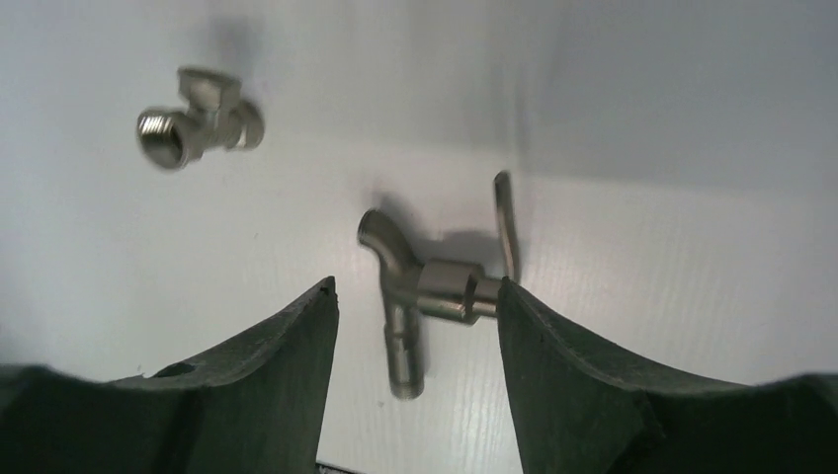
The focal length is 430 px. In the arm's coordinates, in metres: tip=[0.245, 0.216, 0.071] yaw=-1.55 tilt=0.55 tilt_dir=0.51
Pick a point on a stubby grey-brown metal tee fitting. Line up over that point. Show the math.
Stubby grey-brown metal tee fitting: at (219, 122)
Going straight down, the gripper lands at: (457, 219)
Gap right in the image ≈ -0.106 m
Gap up in the image ≈ 0.046 m
Image right, in the arm's axes = (cos(yaw), sin(yaw)) = (cos(-1.55), sin(-1.55)) = (0.021, -1.000)
Image up, in the arm's axes = (-sin(yaw), cos(yaw)) = (1.000, 0.021)
Move = gap right * image right + gap up * image up = -0.106 * (0.021, -1.000) + 0.046 * (1.000, 0.021) = (0.044, 0.107) m
Goal = tip + move = (0.245, 0.216) + (0.044, 0.107) = (0.289, 0.323) m
Length of the move = sqrt(0.044^2 + 0.107^2) = 0.116 m
Lined up to begin with (within 0.02 m)? 0.116 >= 0.02, so no
